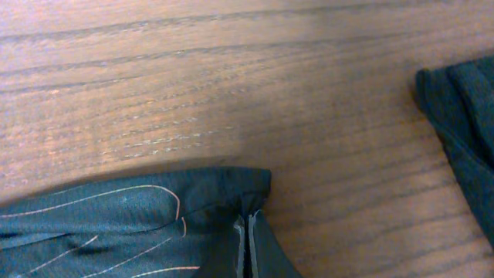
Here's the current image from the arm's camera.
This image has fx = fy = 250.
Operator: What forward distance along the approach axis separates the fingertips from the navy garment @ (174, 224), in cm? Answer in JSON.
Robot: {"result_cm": 0.5}
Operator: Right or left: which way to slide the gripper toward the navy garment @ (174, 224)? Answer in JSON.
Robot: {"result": "left"}
